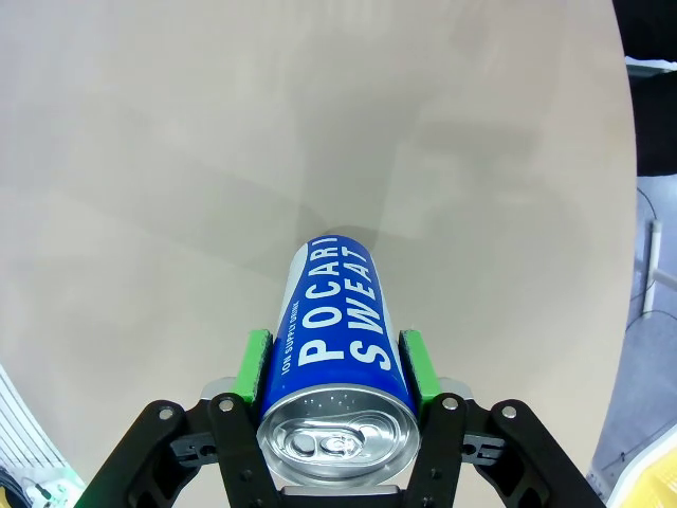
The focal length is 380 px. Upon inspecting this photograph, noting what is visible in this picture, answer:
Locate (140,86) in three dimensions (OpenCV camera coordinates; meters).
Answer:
(-0.123, -0.108, 0.195)

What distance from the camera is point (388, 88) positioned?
0.22 metres

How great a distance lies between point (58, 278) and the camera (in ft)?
0.73

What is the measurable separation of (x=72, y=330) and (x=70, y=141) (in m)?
0.14

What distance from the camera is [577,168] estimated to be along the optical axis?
9.92 inches

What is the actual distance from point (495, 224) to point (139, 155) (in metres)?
0.24

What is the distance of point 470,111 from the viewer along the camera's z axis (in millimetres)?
229

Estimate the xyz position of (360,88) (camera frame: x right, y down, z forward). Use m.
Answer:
(0.013, -0.106, 0.216)

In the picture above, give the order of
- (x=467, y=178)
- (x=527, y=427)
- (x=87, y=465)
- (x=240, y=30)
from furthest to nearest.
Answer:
(x=87, y=465) → (x=467, y=178) → (x=240, y=30) → (x=527, y=427)

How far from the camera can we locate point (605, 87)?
233 millimetres

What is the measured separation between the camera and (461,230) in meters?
0.25

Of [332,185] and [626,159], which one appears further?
[626,159]

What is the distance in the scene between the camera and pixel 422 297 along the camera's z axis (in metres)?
0.27

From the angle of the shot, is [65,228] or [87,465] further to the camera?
[87,465]

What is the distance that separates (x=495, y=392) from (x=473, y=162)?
0.20m

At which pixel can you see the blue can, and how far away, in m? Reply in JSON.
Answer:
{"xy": [333, 339], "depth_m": 0.116}

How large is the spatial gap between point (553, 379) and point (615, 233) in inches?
5.91

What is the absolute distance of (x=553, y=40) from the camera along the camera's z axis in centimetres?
21.7
